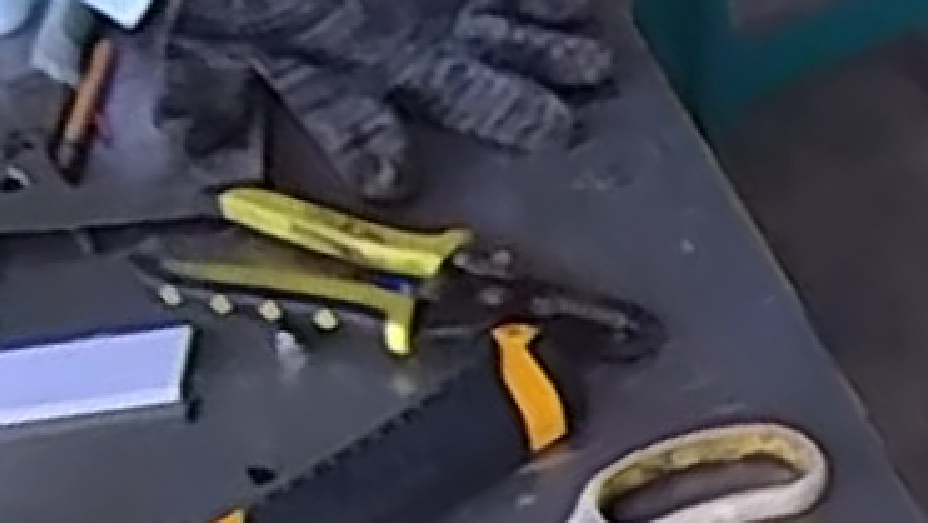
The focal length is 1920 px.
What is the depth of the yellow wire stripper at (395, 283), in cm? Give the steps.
Edges: (155, 242), (653, 346)
Physical size ≈ 17.0 cm
Size in the image = √((653 - 155)² + (346 - 242)²) = 509 px
Depth = focal length · physical size / size in the image = 1920 · 17.0 / 509 = 64.1 cm
